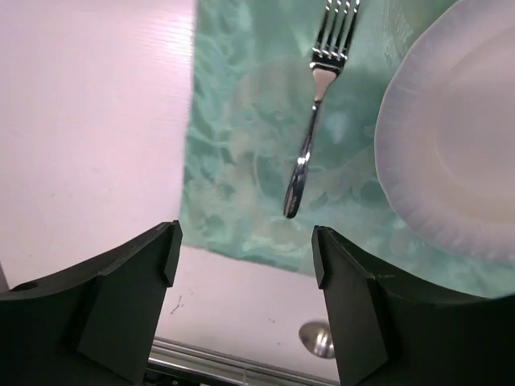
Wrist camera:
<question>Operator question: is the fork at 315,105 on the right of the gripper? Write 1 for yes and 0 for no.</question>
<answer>1</answer>
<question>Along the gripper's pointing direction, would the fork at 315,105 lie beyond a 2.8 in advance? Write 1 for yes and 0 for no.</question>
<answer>1</answer>
